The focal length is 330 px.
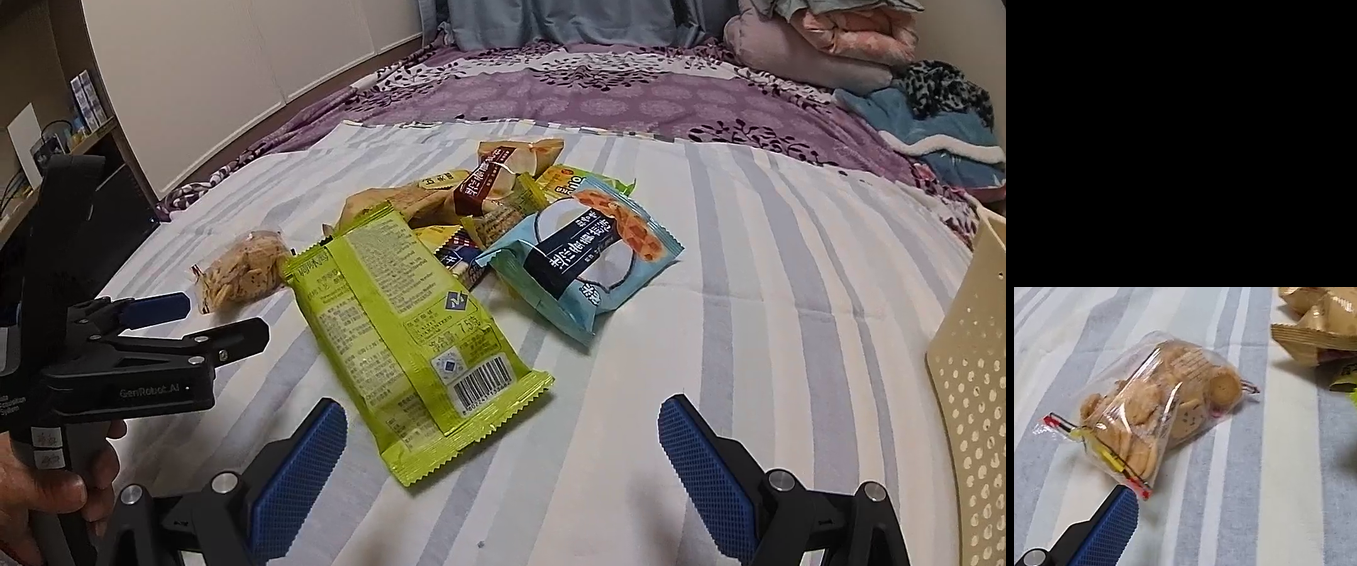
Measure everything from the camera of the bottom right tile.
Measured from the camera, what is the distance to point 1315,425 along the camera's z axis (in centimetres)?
17.1

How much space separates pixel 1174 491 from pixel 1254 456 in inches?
1.80

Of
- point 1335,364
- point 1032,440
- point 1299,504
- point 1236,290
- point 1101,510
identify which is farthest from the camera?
point 1236,290

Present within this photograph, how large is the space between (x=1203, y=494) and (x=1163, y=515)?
0.02 m

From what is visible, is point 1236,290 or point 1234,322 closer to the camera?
point 1234,322

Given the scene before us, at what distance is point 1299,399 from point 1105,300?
0.21 metres

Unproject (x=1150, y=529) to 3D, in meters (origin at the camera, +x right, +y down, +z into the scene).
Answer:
(-0.019, 0.051, 0.160)

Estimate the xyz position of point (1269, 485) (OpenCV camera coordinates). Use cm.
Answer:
(4.1, 3.0, 15.8)

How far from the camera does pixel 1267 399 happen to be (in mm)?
188

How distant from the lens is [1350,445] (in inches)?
6.25

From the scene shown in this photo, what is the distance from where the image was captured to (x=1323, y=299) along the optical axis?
163mm

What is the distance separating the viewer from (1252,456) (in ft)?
0.56

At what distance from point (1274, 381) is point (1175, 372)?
2.61 inches

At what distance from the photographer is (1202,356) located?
176 millimetres

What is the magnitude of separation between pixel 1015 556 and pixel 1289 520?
0.502 ft

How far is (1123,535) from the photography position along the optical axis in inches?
4.25

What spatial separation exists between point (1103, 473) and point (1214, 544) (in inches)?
2.95

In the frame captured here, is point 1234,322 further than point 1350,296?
Yes

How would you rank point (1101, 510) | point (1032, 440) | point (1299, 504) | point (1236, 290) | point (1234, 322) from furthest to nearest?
point (1236, 290) > point (1234, 322) > point (1032, 440) > point (1299, 504) > point (1101, 510)

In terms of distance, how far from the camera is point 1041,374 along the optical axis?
0.817 ft

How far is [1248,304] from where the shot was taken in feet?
0.82

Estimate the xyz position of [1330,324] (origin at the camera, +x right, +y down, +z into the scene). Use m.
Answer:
(0.077, -0.055, 0.158)

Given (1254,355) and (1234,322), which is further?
(1234,322)
